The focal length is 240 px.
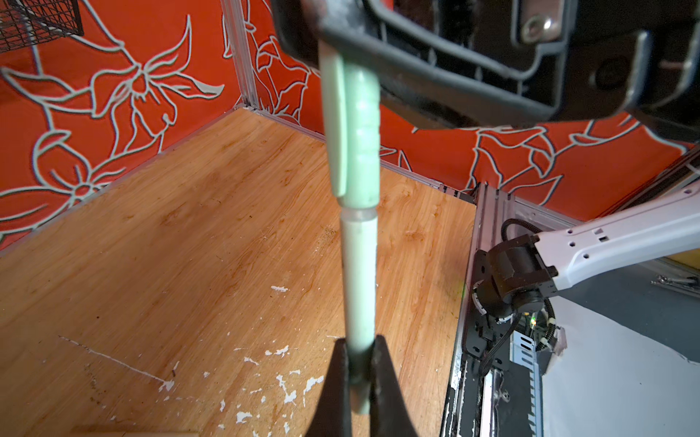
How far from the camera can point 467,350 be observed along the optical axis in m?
0.387

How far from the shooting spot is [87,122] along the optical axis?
1.501ft

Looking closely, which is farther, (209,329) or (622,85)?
(209,329)

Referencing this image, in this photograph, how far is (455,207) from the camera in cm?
58.1

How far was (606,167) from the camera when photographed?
1.685ft

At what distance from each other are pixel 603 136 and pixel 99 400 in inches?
35.40

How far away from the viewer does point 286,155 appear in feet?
2.041

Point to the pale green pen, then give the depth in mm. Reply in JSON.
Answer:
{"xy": [359, 283], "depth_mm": 77}

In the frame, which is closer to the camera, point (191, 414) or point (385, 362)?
point (385, 362)

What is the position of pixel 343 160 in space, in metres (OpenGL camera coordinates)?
(-0.003, 0.013, -0.066)

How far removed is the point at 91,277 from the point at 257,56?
0.605 meters

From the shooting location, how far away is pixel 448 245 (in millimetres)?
509

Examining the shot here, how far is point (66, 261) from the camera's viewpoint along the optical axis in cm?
40.0

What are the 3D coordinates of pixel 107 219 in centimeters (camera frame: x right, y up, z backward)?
(-46.1, -1.6, -45.4)

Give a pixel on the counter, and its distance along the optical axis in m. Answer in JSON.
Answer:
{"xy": [170, 246], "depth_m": 0.438}

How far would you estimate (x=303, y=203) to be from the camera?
0.534 meters

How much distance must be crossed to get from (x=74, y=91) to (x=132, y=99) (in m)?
0.088

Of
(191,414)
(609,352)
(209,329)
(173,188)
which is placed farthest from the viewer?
(173,188)

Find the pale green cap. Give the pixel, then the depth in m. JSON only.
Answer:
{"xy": [360, 144], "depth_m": 0.065}

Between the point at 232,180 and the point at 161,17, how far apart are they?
33.4cm
